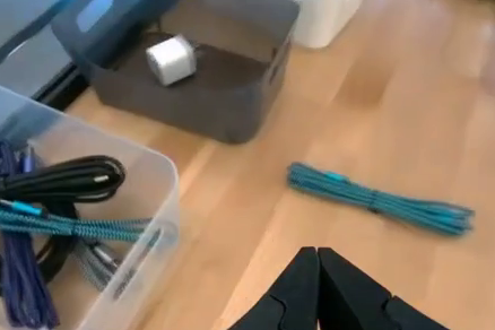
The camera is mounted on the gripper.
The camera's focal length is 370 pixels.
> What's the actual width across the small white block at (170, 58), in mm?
49 mm.
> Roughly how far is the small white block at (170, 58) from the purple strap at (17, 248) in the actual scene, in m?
0.222 m.
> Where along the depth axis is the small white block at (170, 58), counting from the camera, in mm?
366 mm.
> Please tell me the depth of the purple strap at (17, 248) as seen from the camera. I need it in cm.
25.2 cm.
